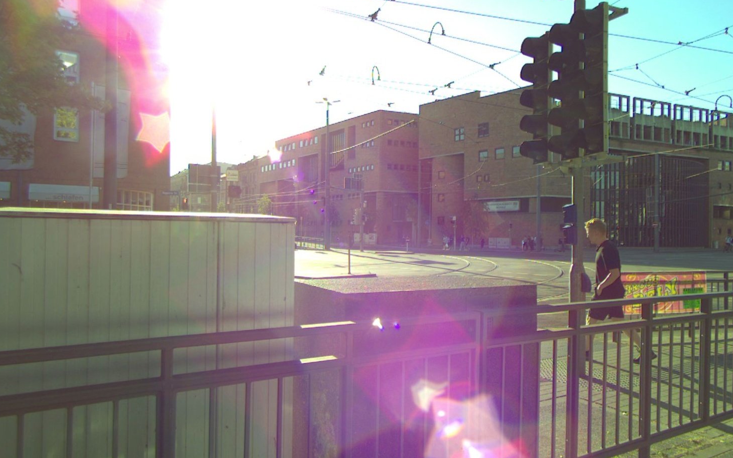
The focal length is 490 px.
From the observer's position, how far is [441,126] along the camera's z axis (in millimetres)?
74679

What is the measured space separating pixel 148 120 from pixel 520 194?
52791 mm

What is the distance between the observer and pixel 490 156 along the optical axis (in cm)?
6872

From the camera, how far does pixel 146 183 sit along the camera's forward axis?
2633 centimetres

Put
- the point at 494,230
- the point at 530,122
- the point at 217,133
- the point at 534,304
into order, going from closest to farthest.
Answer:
1. the point at 530,122
2. the point at 534,304
3. the point at 217,133
4. the point at 494,230

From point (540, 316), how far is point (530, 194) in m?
58.4

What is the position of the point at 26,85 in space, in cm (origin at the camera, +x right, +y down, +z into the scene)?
(-831, -336, 1149)

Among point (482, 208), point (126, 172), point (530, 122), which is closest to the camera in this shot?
point (530, 122)

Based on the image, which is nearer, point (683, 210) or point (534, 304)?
point (534, 304)

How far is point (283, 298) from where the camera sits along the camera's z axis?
11.3 m

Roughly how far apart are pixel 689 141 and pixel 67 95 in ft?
279

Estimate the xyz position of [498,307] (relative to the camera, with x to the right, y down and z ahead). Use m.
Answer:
(2.69, 1.56, 10.40)

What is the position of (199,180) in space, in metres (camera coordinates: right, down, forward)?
(-10.99, -3.06, 31.76)

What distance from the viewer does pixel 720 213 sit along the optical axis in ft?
270

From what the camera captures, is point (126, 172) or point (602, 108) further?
point (126, 172)

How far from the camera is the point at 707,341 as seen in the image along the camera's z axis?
7.27 metres

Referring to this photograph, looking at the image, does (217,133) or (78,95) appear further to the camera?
(217,133)

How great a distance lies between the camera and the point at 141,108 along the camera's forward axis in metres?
26.1

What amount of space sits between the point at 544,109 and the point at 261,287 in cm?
970

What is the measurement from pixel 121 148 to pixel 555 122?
68.5ft

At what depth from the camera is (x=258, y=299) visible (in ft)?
36.5

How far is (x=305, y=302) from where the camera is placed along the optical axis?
34.8 feet

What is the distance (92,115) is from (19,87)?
8.04 metres
